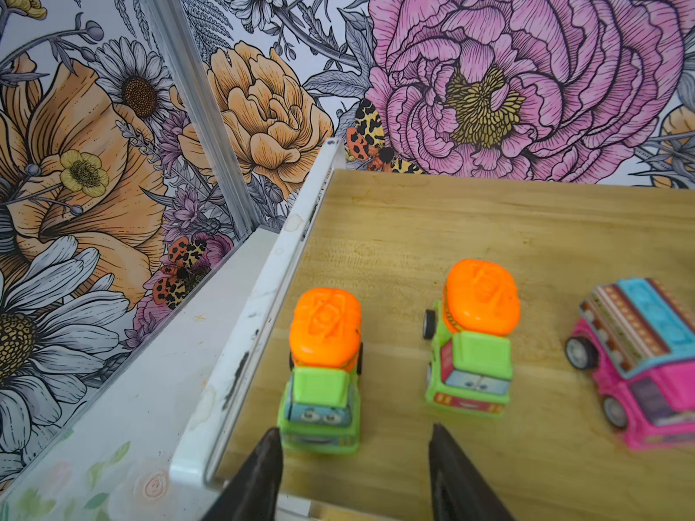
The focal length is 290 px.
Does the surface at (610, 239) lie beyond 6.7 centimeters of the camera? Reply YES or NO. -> YES
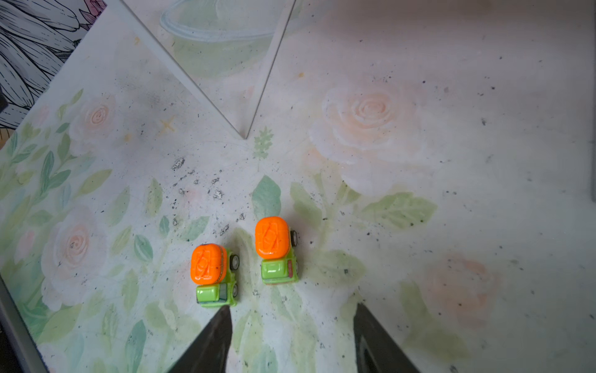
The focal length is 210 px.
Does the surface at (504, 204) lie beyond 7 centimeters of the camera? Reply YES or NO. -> YES
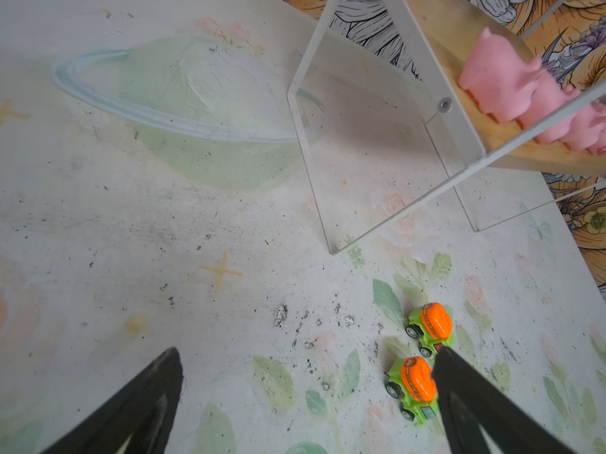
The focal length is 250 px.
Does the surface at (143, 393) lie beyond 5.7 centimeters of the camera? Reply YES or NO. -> YES
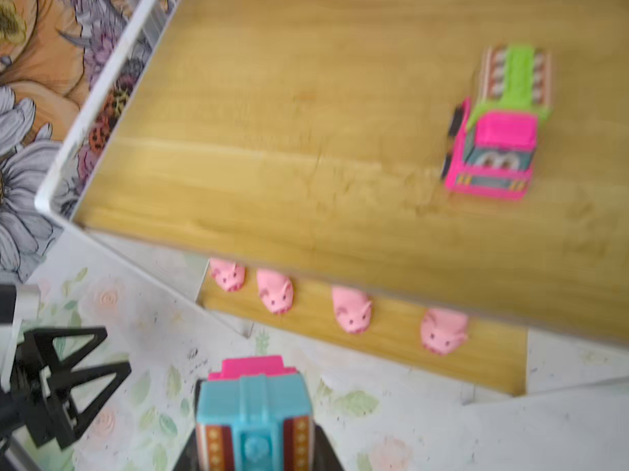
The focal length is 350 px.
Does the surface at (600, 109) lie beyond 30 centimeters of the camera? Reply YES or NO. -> NO
